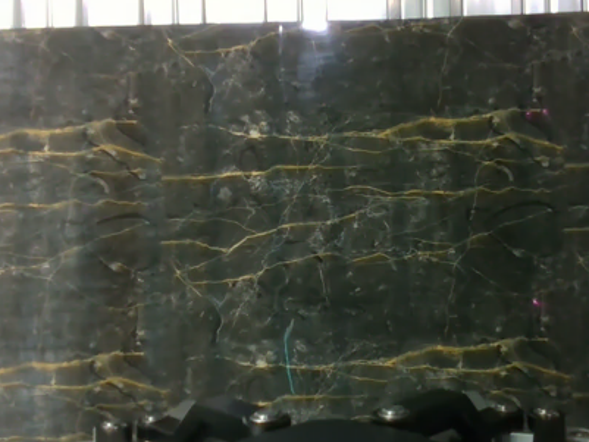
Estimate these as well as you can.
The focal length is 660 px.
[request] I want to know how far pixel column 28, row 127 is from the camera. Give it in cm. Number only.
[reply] 42.2
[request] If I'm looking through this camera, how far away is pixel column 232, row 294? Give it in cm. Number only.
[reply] 41.5
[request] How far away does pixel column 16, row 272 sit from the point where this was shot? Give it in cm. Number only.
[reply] 42.3
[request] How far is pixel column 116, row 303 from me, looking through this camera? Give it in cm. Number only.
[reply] 41.9
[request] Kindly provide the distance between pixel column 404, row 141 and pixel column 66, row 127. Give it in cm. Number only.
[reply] 20.9
